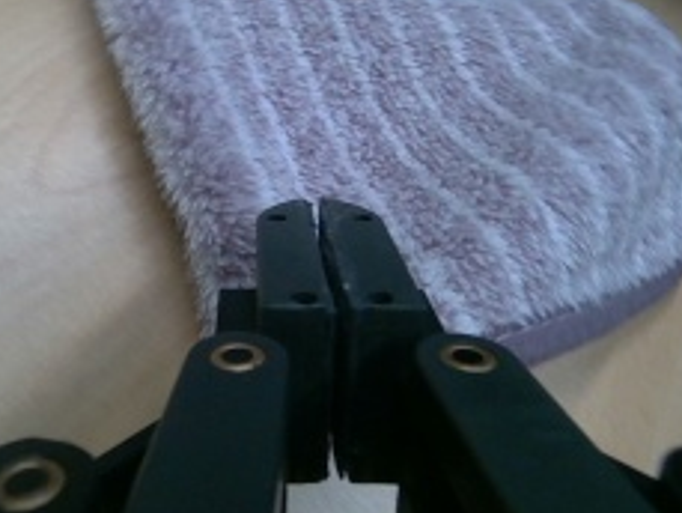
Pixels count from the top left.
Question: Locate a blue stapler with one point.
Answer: I can't spot any blue stapler.

Question: How far does the spot at column 516, row 246 lie from the point of view of this shot in centimetres? Tell me briefly.
Answer: It's about 15.3 cm away.

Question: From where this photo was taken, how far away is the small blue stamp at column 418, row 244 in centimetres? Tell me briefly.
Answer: There isn't a small blue stamp in this view.

